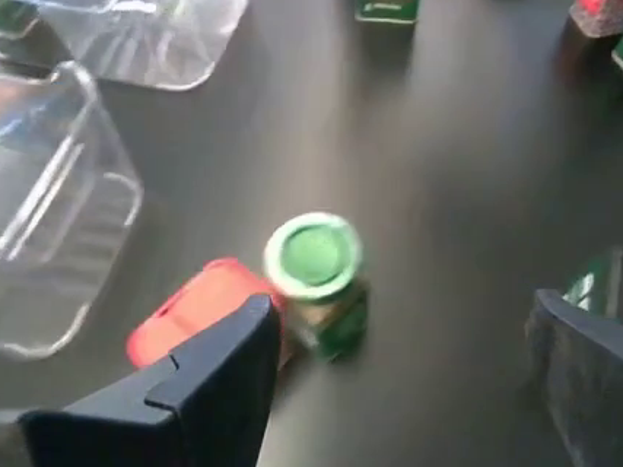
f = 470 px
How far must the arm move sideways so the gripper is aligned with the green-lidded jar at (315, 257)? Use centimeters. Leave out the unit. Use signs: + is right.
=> -3.0
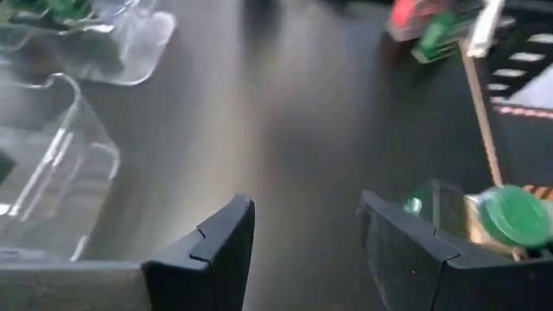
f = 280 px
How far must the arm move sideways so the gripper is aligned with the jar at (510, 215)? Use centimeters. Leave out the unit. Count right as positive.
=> +15.7
